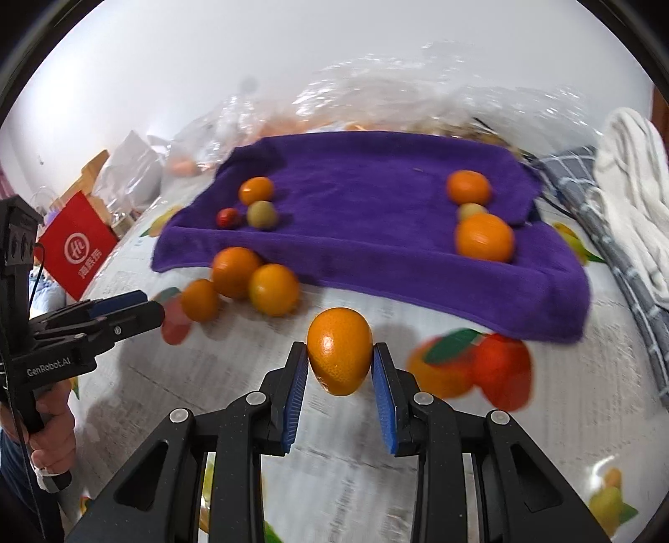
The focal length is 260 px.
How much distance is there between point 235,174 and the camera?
10.74 inches

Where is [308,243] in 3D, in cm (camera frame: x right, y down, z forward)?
(-2.0, -2.6, 16.2)

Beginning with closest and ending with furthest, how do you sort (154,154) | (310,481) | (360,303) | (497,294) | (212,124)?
(310,481) < (497,294) < (360,303) < (212,124) < (154,154)

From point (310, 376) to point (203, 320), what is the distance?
0.093 m

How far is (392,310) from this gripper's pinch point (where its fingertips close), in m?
0.052

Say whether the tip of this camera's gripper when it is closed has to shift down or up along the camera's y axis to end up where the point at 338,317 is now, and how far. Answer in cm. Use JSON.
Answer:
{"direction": "up", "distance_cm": 2.2}

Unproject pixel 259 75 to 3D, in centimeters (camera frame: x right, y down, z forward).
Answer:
(-14.5, -37.7, 33.3)

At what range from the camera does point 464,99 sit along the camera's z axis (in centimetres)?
22.0

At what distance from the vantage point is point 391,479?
101mm

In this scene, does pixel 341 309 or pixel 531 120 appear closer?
pixel 341 309

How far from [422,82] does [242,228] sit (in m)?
0.298

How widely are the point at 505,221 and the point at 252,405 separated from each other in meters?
0.221

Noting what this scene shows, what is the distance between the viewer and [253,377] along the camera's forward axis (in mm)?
148

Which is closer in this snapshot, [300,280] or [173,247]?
[300,280]

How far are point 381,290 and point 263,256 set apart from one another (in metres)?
0.086

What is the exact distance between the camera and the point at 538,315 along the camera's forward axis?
12.3 centimetres

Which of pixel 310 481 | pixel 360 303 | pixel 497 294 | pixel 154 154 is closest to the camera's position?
pixel 310 481

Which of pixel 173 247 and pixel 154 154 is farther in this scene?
pixel 154 154

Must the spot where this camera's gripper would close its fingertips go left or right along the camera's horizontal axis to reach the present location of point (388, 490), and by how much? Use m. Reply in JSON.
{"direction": "right", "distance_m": 0.024}

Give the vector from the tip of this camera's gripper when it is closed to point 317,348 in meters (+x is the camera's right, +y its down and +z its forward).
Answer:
(-0.011, -0.008, -0.018)

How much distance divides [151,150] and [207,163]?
0.236m

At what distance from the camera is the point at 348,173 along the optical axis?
0.896 feet

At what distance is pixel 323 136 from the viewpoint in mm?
293

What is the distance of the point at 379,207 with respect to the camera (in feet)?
0.739

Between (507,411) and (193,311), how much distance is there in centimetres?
21.5

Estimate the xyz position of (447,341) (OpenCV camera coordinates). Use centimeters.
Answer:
(6.5, 3.5, 14.4)

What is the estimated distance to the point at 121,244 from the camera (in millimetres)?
294
